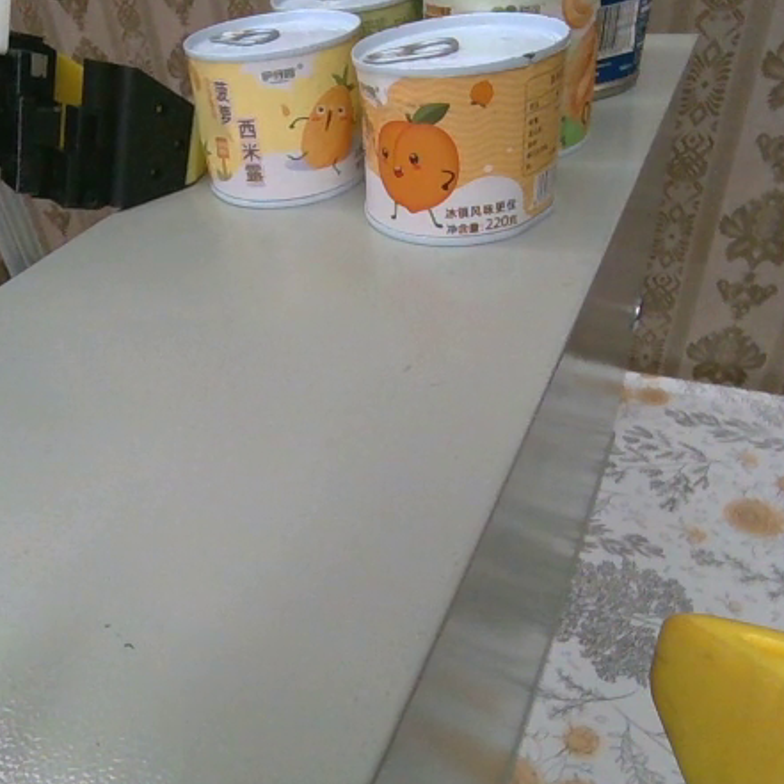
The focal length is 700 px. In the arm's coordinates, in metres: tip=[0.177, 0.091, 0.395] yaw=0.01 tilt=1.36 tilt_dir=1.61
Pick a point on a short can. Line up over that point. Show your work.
Short can: pixel (388, 0)
Where the gripper would land: (337, 773)
Gap right in the image ~ 0.046 m
Gap up in the image ~ 0.300 m
Image right, in the arm's axes = (cos(yaw), sin(yaw)) = (cos(0.01), sin(0.01)) = (1.000, 0.010)
Image up, in the arm's axes = (-sin(yaw), cos(yaw)) = (-0.010, 1.000)
Move = gap right * image right + gap up * image up = 0.046 * (1.000, 0.010) + 0.300 * (-0.010, 1.000) = (0.043, 0.300) m
New position = tip + move = (0.177, 0.091) + (0.043, 0.300) = (0.220, 0.391) m
Distance to move = sqrt(0.043**2 + 0.300**2) = 0.303 m
Lined up to begin with (within 0.02 m)? 0.303 >= 0.02, so no
